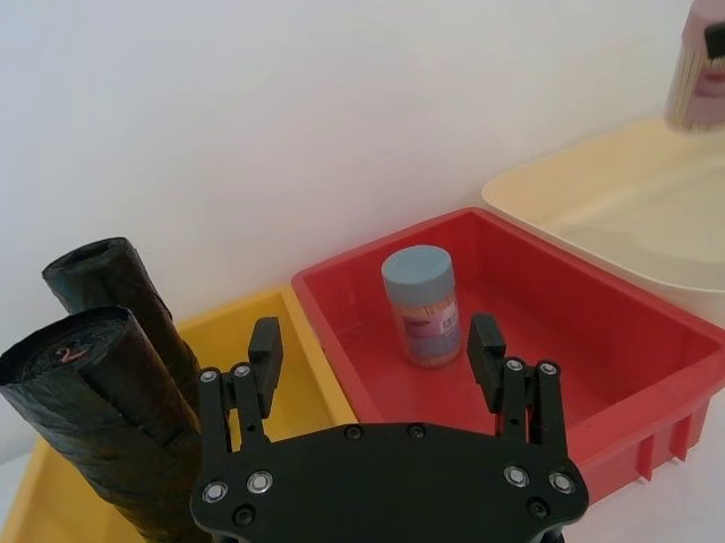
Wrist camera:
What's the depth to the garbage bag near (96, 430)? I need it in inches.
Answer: 6.0
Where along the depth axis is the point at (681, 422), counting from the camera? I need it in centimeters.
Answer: 21.3
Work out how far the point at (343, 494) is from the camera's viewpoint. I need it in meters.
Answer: 0.099
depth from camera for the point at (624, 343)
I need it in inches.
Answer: 10.8
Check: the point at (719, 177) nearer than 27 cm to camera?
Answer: no
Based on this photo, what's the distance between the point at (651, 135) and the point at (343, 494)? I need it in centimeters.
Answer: 55.4
